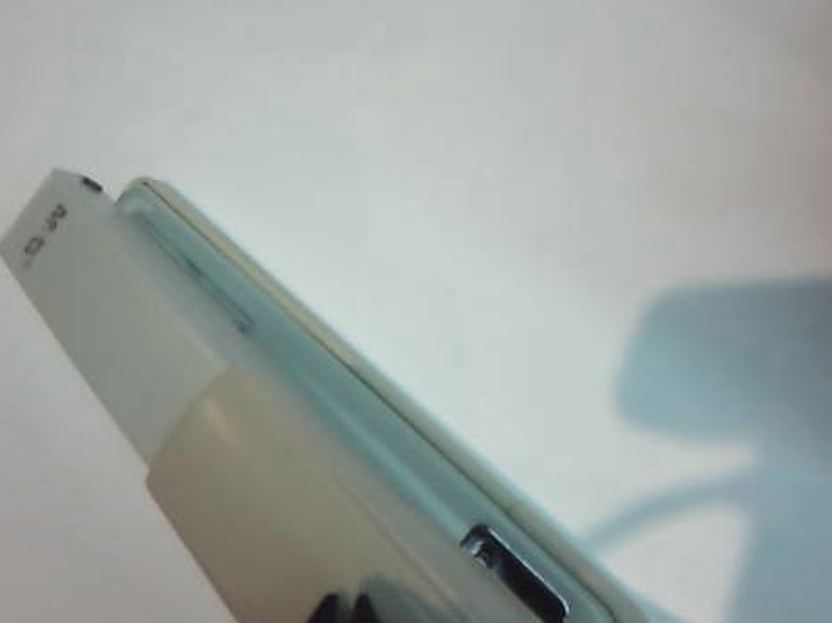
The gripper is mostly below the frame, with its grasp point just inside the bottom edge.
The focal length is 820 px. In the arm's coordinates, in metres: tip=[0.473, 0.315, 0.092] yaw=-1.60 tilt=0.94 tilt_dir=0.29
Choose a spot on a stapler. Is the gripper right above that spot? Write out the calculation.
Stapler: at (254, 460)
Going straight down, the gripper lands at: (394, 607)
Offset right in the picture ≈ -0.025 m
Offset up in the picture ≈ 0.019 m
Picture right, in the arm's axes = (cos(yaw), sin(yaw)) = (cos(-1.60), sin(-1.60)) = (-0.029, -1.000)
Picture up, in the arm's axes = (-sin(yaw), cos(yaw)) = (1.000, -0.029)
Move = offset right × picture right + offset up × picture up = -0.025 × (-0.029, -1.000) + 0.019 × (1.000, -0.029) = (0.020, 0.024) m
Goal = tip + move = (0.473, 0.315) + (0.020, 0.024) = (0.493, 0.339) m
Distance to move = √(0.020² + 0.024²) = 0.031 m
Lined up (within 0.02 m)? 0.031 ≥ 0.02, so no
